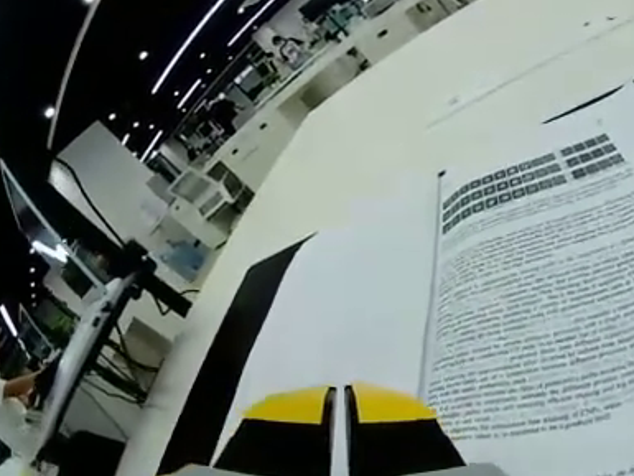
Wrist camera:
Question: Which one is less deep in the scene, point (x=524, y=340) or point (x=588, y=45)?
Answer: Point (x=524, y=340).

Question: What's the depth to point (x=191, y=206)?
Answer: Approximately 326.1 cm.

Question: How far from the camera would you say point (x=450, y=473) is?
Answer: Approximately 6.0 cm.

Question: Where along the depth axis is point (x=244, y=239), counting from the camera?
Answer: Approximately 58.0 cm.

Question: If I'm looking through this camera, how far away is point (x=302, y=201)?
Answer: Approximately 49.3 cm.

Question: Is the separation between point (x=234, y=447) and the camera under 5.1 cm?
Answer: No.

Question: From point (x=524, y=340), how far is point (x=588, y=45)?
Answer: Approximately 31.4 cm.

